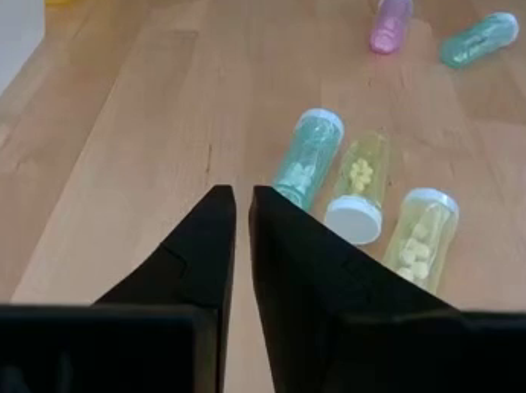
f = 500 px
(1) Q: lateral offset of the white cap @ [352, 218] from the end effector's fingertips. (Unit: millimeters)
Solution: right 66
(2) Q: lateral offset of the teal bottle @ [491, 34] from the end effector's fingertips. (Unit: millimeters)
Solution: right 214
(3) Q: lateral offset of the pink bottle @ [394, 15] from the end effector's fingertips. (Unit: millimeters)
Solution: right 146
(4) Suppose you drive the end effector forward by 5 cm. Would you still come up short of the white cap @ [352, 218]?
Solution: yes
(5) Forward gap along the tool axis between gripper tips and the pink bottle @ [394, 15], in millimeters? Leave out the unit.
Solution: 302
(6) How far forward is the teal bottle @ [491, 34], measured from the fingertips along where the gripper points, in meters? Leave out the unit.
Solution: 0.280
